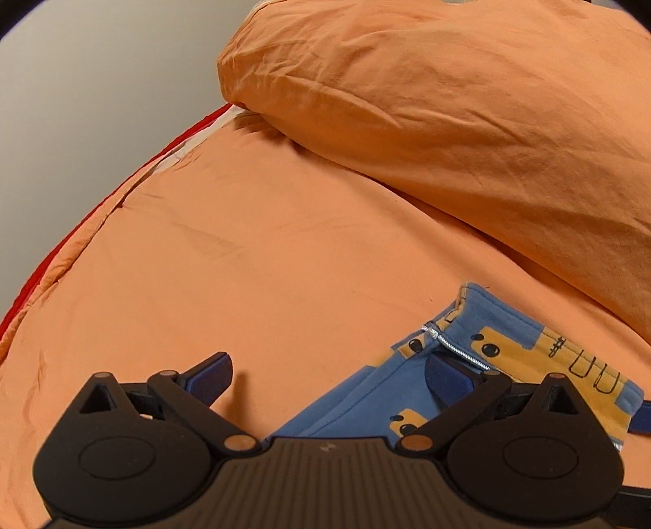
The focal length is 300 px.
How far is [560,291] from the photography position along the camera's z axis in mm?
146

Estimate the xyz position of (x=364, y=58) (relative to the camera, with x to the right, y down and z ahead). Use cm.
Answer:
(2.5, -15.6, 16.8)

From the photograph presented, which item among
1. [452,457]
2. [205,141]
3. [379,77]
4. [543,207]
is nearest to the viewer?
[452,457]

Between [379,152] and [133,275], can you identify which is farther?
[133,275]

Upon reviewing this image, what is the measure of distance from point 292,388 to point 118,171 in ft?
4.50

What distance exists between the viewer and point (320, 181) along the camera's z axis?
0.865ft

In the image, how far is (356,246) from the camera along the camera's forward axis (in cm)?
20.8

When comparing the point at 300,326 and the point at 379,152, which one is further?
the point at 379,152

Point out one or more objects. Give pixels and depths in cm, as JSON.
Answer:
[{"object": "orange bed", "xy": [252, 252], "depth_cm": 22.9}, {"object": "blue-and-yellow pants", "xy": [505, 354], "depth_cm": 12.2}, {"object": "pillow", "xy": [448, 106], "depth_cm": 14.4}]

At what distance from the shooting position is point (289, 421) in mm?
143

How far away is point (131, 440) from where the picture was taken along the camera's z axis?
0.05 metres

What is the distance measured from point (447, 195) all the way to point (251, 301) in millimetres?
149

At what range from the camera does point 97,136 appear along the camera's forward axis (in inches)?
34.80

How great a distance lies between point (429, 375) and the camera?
0.422 ft

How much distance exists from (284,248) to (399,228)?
0.09 m

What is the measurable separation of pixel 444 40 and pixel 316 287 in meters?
0.18

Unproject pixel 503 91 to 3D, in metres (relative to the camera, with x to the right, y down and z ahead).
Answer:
(0.095, -0.103, 0.119)

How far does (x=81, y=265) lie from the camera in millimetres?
305
